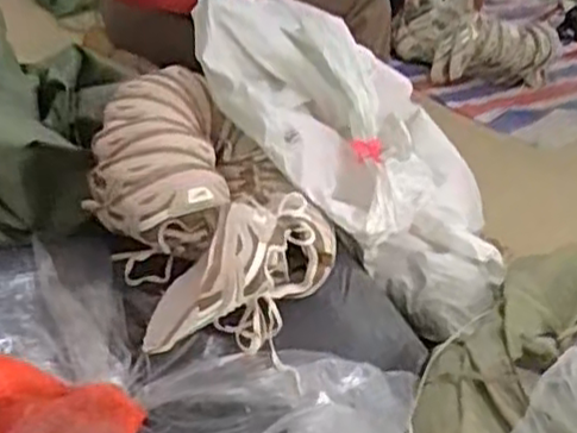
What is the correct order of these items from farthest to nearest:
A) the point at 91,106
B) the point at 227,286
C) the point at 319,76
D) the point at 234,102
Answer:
1. the point at 91,106
2. the point at 319,76
3. the point at 234,102
4. the point at 227,286

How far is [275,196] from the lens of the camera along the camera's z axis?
113.2 centimetres

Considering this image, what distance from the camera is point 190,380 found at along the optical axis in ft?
3.39

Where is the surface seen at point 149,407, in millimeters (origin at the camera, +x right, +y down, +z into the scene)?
(-173, 237, 1007)

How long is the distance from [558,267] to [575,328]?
138mm

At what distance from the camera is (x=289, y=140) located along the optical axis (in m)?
1.15

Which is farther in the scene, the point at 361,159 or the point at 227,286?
the point at 361,159

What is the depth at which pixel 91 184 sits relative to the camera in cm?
108.5

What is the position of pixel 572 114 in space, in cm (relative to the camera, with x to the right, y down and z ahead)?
(91.3, -32.7, 256.1)

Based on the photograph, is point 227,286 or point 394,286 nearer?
point 227,286

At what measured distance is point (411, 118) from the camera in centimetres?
150.5

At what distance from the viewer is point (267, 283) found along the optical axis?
38.42 inches

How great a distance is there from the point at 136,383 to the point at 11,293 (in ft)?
0.70

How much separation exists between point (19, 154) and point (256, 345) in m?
0.41

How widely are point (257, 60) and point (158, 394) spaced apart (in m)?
0.56

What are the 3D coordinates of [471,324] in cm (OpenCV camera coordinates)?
(28.1, 16.5, 122.6)

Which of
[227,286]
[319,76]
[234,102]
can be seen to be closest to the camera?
[227,286]

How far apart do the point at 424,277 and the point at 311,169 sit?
299mm

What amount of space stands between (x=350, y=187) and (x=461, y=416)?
35.6 centimetres

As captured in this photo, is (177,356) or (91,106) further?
(91,106)

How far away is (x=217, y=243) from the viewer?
94.8 centimetres

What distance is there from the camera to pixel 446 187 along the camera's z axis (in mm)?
1439

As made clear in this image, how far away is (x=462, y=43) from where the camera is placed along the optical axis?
2812mm
